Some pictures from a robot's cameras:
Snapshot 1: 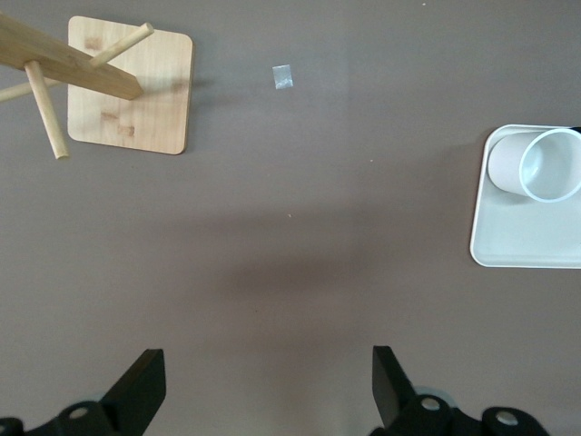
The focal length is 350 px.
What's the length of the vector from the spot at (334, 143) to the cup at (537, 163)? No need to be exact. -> 0.32 m
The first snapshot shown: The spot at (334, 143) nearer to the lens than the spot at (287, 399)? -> yes
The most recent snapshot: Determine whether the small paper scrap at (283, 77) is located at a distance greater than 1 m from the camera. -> no
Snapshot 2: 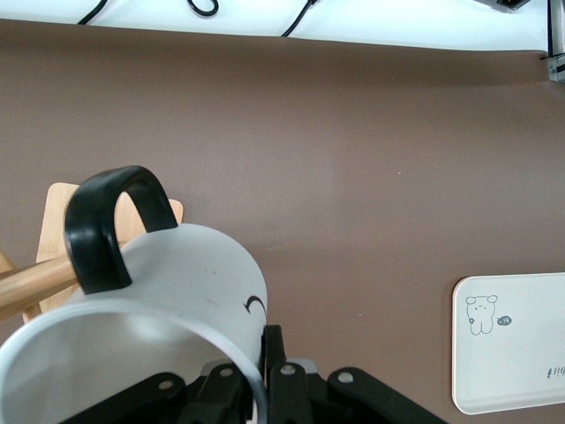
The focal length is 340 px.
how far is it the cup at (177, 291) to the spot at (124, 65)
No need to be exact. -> 0.43 m
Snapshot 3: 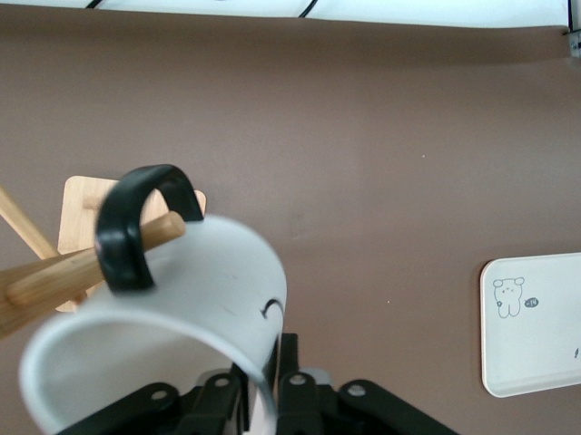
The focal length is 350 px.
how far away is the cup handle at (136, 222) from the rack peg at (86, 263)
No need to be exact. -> 0.05 m
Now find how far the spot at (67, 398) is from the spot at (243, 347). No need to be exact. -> 0.07 m
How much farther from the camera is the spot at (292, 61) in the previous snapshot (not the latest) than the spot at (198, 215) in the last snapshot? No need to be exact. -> 0.32 m
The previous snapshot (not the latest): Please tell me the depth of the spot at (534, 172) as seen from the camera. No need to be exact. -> 0.57 m
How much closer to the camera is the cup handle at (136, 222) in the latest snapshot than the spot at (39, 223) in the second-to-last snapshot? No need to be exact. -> 0.31 m
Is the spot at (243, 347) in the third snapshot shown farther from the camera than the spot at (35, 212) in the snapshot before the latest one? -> no
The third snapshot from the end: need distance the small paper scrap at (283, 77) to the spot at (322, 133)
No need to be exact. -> 0.09 m
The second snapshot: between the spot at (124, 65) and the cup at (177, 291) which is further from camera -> the spot at (124, 65)
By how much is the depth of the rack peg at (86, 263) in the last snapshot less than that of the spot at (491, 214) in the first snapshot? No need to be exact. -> 0.41 m
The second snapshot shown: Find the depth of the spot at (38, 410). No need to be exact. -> 0.12 m
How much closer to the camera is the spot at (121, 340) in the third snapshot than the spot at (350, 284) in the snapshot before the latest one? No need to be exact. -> 0.35 m
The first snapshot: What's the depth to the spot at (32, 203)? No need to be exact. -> 0.51 m
